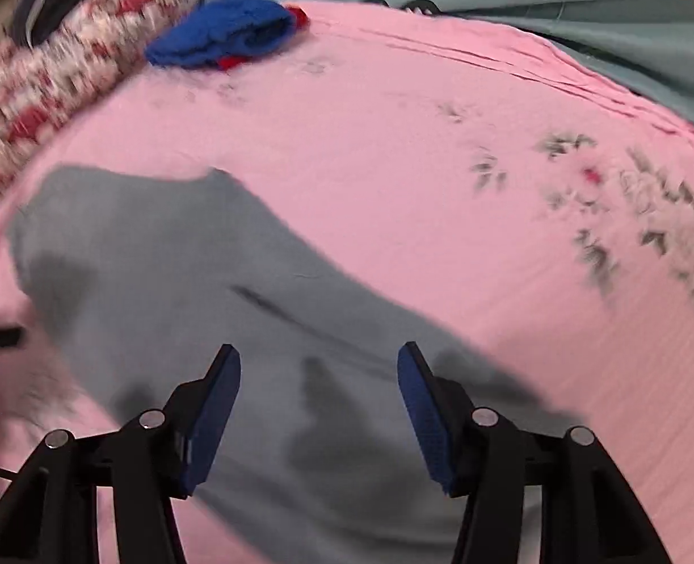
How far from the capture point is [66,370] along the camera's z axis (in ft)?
0.61

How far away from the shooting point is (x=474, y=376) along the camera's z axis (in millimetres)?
168

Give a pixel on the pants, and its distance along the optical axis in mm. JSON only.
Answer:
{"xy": [193, 289], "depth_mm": 211}

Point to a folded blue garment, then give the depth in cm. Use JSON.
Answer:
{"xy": [225, 33], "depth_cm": 31.8}

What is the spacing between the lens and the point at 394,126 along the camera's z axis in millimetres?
281

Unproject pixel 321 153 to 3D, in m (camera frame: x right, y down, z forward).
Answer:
(-0.020, -0.106, 0.273)

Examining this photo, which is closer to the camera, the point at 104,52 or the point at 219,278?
the point at 219,278

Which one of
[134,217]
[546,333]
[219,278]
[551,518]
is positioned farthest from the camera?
[134,217]

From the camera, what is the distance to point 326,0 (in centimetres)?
41.2

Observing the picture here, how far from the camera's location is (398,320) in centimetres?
19.1

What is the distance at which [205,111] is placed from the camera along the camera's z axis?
1.080ft

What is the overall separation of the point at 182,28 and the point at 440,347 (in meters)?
0.52

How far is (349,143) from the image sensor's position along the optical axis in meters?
0.28

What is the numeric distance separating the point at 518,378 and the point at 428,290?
75 mm

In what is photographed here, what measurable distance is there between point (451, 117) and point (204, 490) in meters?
0.33

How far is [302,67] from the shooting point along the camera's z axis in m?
0.35

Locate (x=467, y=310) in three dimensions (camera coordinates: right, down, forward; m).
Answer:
(0.071, 0.017, 0.196)

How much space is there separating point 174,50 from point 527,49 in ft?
1.49

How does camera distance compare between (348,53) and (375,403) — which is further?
(348,53)
